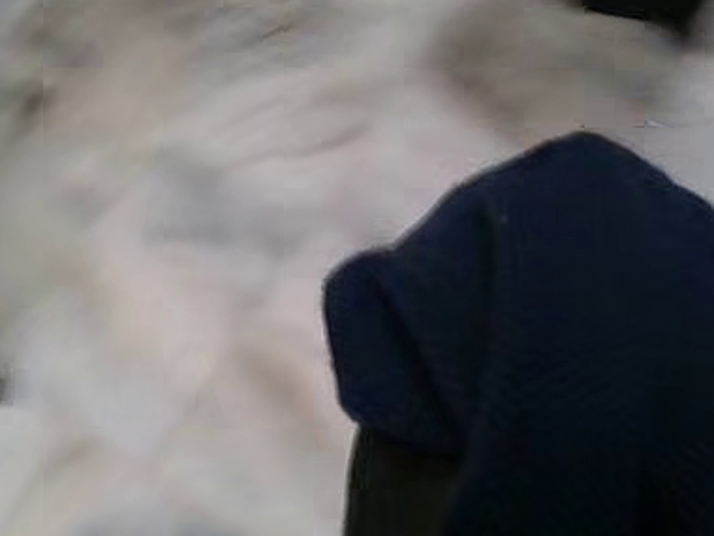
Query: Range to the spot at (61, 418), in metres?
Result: Approx. 0.873 m
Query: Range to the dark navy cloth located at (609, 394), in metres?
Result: Approx. 0.057 m
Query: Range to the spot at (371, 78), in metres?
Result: Approx. 0.985 m
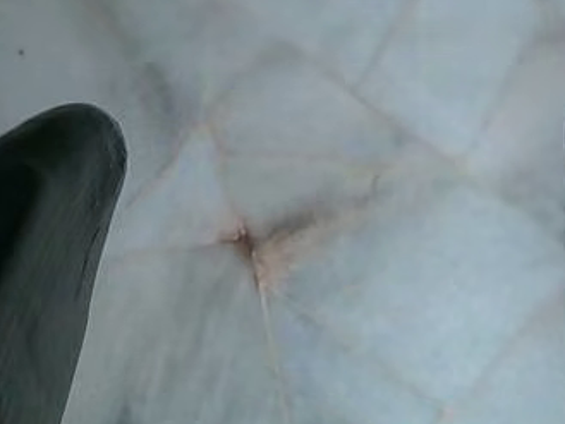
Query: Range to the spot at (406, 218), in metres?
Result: Approx. 0.749 m
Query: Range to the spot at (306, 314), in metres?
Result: Approx. 0.707 m
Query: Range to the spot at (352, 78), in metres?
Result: Approx. 0.790 m
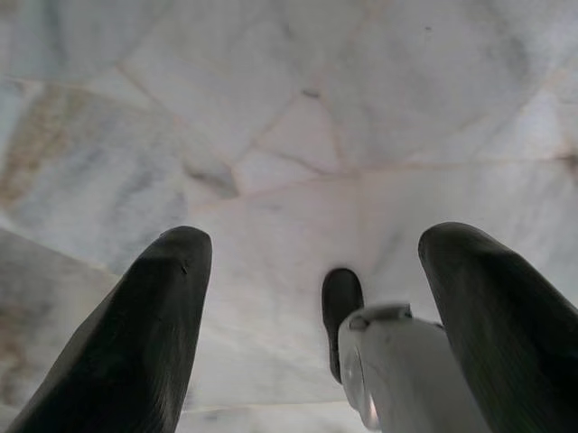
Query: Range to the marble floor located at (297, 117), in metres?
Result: Approx. 0.656 m
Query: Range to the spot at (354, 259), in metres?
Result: Approx. 0.640 m
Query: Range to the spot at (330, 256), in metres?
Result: Approx. 0.645 m
